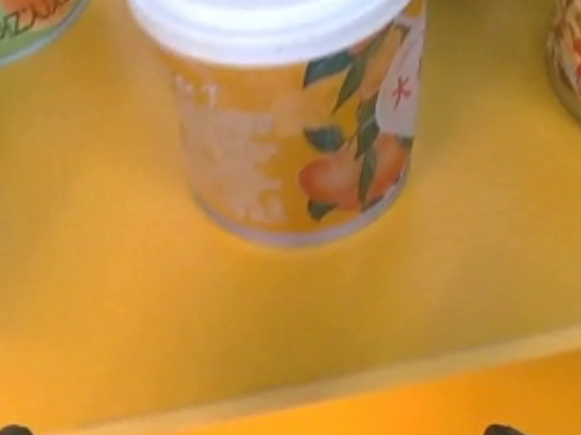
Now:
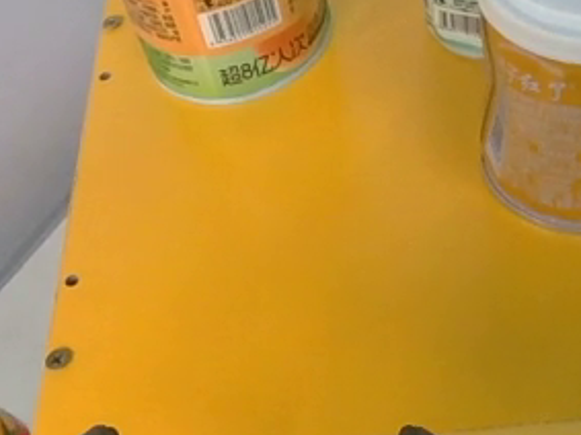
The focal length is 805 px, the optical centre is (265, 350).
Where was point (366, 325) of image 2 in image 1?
[139, 292]
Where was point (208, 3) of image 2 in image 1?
out of view
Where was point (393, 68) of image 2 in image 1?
hidden
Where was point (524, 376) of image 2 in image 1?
[307, 330]
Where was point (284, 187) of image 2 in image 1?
[46, 154]
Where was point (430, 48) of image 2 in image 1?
out of view
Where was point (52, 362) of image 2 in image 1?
out of view
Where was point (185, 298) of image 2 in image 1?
out of view
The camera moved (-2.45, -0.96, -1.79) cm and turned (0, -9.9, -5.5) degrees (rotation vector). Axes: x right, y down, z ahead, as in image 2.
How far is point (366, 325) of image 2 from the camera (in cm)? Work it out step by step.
Match in image 1: (139, 292)
Lens distortion: small
With the camera's turn undone = (139, 292) rotated by (0, 9.9, 5.5) degrees = (285, 288)
Disparity in x = 285 − 366 = -81 px
Pixels from centre = 285 − 265 = 20 px
Depth = (focal length × move right − pixels from centre × move ahead) / disparity = (805 × (-2.45) − 20 × (-1.79)) / (-81) = (-1972.25 − (-35.8)) / (-81) = -1936.45 / (-81) = 23.9 cm
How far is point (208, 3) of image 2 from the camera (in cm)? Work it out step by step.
Match in image 1: out of view, so can't triangulate
Depth by eye ≈ 26.5 cm
